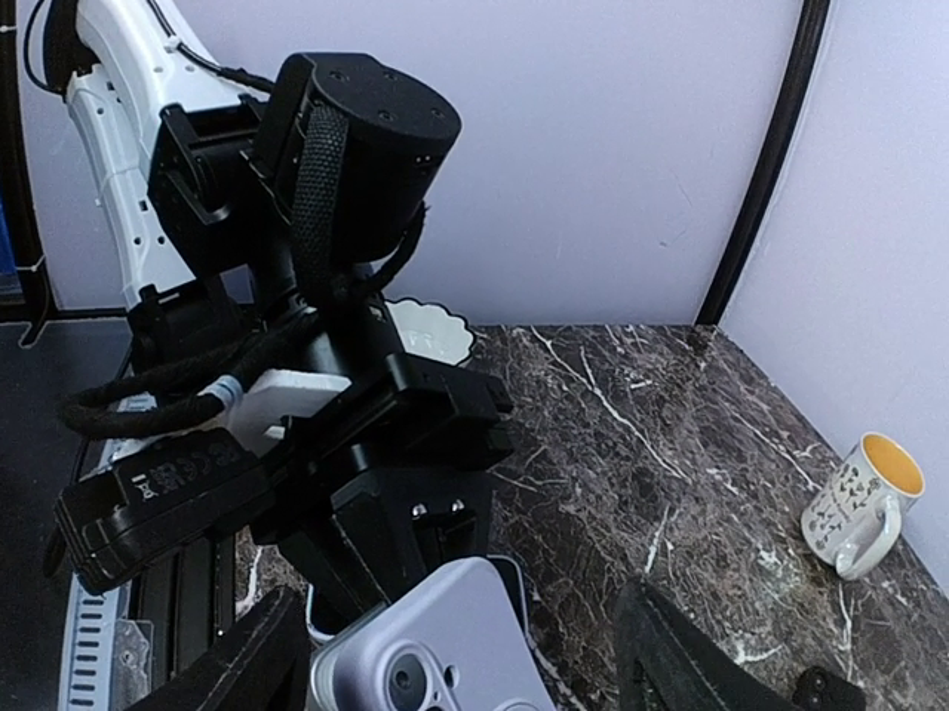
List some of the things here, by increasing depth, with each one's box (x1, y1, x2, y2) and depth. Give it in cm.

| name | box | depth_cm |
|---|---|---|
| black plastic object | [55, 430, 271, 594] | 8.5 |
| black plastic object | [251, 53, 461, 265] | 14.2 |
| black plastic object | [148, 96, 264, 277] | 19.2 |
| white mug | [801, 433, 925, 581] | 35.5 |
| black plastic object | [695, 0, 830, 324] | 54.4 |

